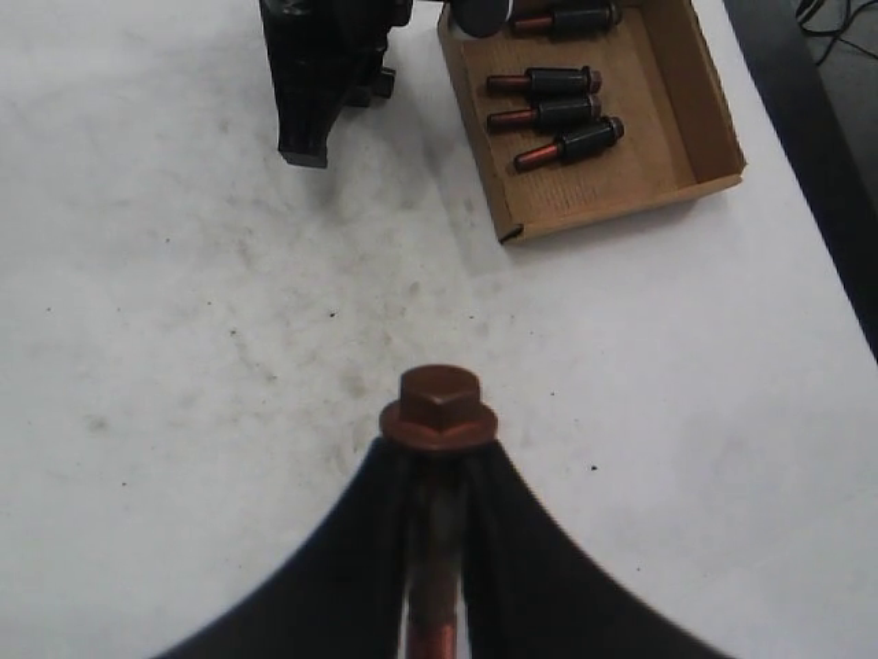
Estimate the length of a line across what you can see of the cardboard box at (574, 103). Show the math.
True span ~ 16.2 cm
Opposite edges: (467, 129), (714, 70)
Apparent span = sqrt((714 - 467)**2 + (129 - 70)**2) = 254 px
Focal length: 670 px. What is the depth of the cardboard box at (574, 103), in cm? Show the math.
Depth = focal length * true span / apparent span = 670 * 16.2 / 254 = 42.7 cm
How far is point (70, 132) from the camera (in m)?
0.373
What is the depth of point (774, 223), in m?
0.463
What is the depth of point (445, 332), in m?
0.401
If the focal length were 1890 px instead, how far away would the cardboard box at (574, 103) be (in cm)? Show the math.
Depth = focal length * true span / apparent span = 1890 * 16.2 / 254 = 120.5 cm
